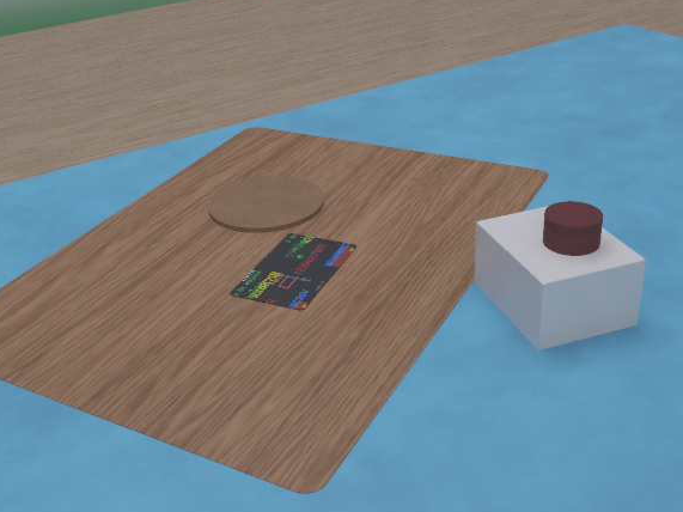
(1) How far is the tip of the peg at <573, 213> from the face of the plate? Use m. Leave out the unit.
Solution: 0.018
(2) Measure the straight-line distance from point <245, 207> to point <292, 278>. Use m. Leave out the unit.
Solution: 0.107
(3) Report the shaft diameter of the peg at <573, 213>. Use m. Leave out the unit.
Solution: 0.032
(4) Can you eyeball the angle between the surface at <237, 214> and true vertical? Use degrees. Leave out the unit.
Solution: 90
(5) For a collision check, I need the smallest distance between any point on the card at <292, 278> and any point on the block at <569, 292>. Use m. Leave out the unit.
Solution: 0.088
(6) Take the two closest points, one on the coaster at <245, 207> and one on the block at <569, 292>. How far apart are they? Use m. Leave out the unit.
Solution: 0.143
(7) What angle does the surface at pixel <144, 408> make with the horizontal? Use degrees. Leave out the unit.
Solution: 0
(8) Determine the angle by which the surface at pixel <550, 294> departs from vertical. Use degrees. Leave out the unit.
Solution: 0
